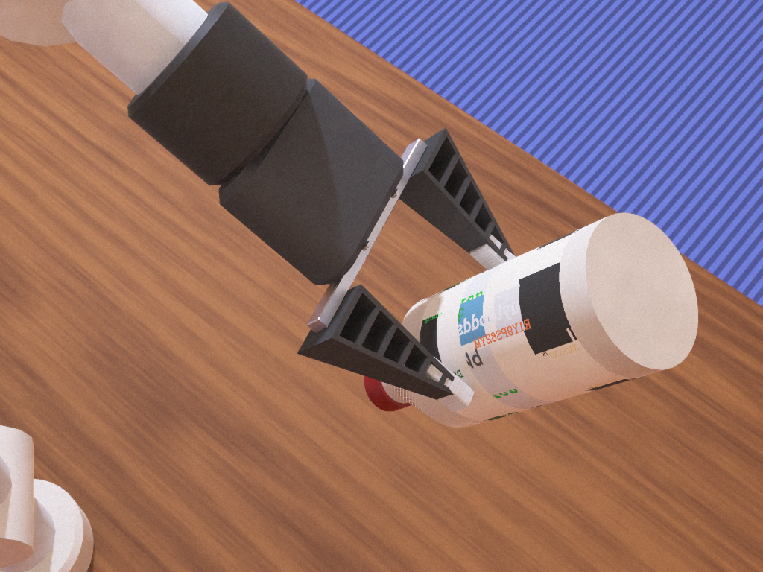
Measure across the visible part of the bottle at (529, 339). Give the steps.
Real size ≈ 6.7 cm
Endpoints: (506, 261), (549, 403)
Size in pixels = √((549 - 506)² + (403 - 261)²) = 148 px
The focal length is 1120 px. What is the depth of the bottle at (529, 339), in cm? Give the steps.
Distance from the camera = focal length × real size / size in pixels = 1120 × 6.7 / 148 = 50.7 cm
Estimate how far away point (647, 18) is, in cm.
201.7
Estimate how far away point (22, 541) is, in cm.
60.1
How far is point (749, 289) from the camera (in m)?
1.746
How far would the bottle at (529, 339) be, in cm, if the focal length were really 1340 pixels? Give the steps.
Distance from the camera = focal length × real size / size in pixels = 1340 × 6.7 / 148 = 60.7 cm
